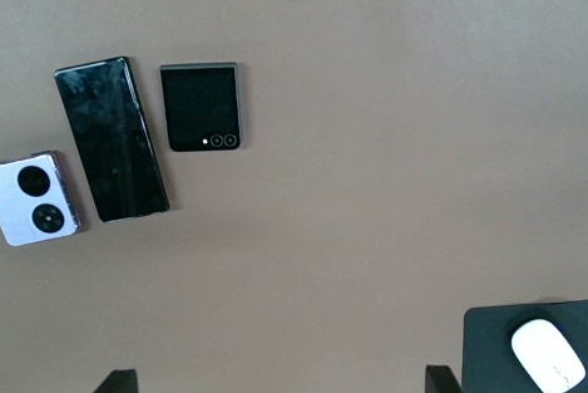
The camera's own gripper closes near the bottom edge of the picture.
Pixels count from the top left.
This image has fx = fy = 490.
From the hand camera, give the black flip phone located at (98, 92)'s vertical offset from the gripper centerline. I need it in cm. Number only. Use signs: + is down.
-13.2
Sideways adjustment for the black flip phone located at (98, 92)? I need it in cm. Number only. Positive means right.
-19.9
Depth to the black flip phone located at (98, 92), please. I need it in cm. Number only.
46.7
